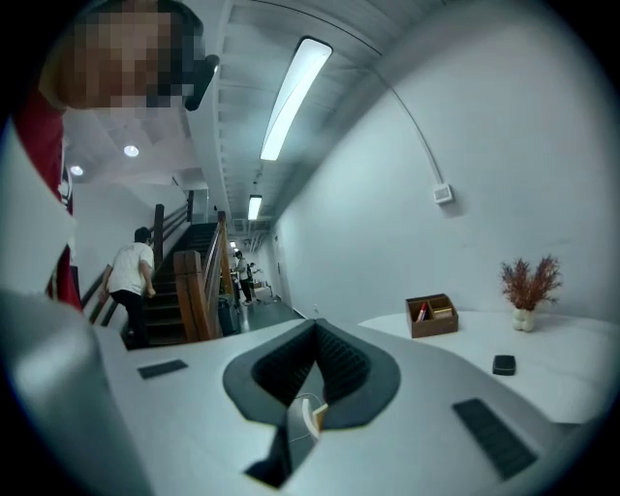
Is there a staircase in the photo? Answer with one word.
Yes
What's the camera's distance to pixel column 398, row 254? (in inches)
34.3 inches
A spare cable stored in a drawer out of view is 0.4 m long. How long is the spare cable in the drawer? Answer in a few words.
0.4 m long
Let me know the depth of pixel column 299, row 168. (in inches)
84.9 inches
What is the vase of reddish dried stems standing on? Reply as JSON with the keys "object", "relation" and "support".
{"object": "vase of dried stems", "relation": "on", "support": "white table"}
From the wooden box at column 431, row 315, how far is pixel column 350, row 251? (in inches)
34.7 inches
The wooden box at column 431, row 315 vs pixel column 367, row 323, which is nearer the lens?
the wooden box at column 431, row 315
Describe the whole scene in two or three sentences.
A wide-angle view shows an indoor space with pale walls, long ceiling lights and a staircase with wooden railings on the left. A person in a white top is by the stairs, and more people are farther down the corridor. In the foreground are dark gripper jaws, with a white table on the right holding a few small items.
